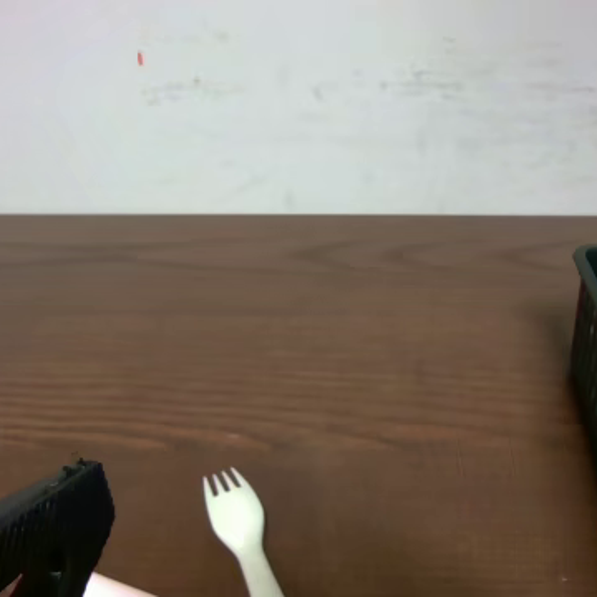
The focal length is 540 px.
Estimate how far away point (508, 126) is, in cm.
56.7
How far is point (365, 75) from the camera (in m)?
0.537
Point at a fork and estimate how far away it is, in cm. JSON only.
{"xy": [234, 504], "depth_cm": 27.6}
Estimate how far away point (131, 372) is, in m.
0.377
